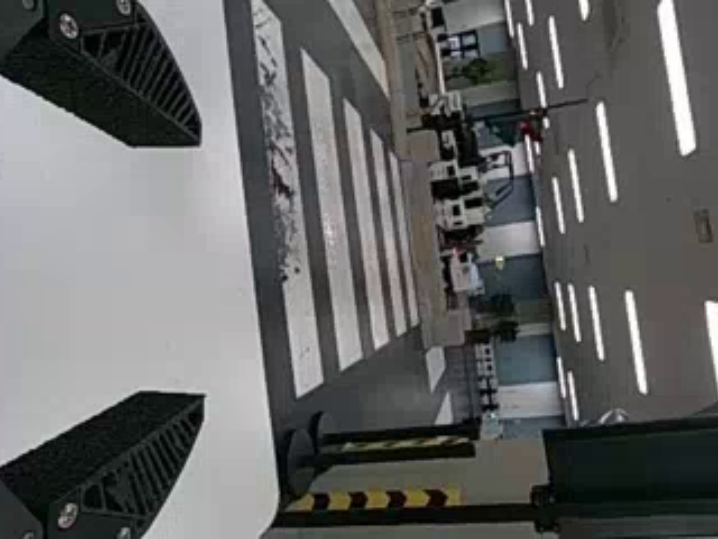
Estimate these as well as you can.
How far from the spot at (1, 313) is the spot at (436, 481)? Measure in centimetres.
243.7 centimetres.
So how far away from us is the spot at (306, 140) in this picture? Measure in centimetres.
324.8 centimetres.
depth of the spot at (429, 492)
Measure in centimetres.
226.0 centimetres.
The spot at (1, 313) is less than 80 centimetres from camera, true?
Yep.
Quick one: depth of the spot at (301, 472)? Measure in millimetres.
2431 millimetres.
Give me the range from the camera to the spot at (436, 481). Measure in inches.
96.8 inches.
